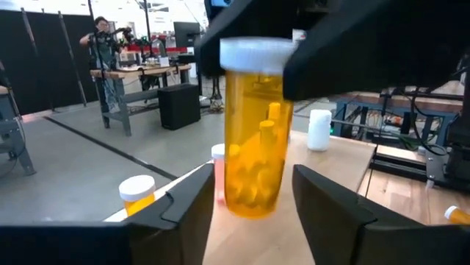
Q1. The small orange bottle at column 137, row 193 sits on which side of the fingers, left or right?
A1. From the hand's current position, the small orange bottle at column 137, row 193 is to the left.

Q2. What's the distance to the small orange bottle at column 137, row 193 from the camera position? Measure in mm.
A2. In camera coordinates, the small orange bottle at column 137, row 193 has a depth of 177mm.

Q3. If we only count the gripper's forward direction, how far is the white bottle at column 319, row 129 from the fingertips? Measure in mm.
A3. To be level with the white bottle at column 319, row 129, the gripper must still advance 258mm.

Q4. In which lateral direction, left or right, does the white bottle at column 319, row 129 sit relative to the gripper?
A4. With respect to the fingers, the white bottle at column 319, row 129 is located on the right.

